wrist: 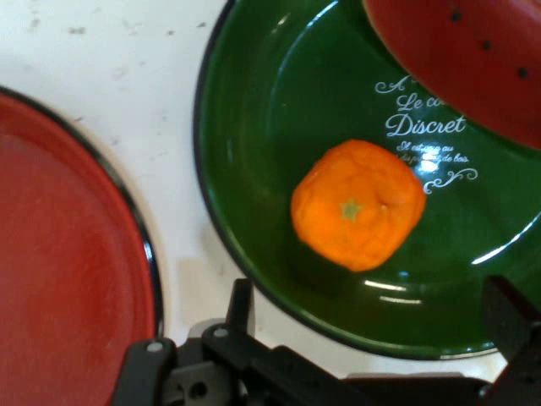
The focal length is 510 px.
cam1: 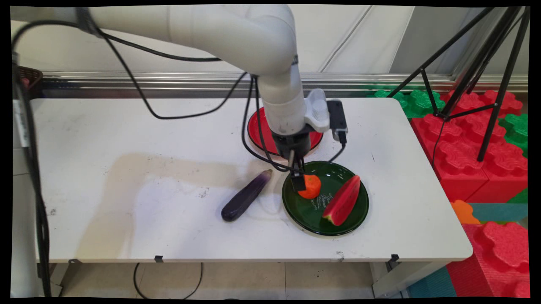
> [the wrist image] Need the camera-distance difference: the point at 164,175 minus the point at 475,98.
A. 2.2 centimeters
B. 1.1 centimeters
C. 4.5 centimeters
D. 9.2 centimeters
C
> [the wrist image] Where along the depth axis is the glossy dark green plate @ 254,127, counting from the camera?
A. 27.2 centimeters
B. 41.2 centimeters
A
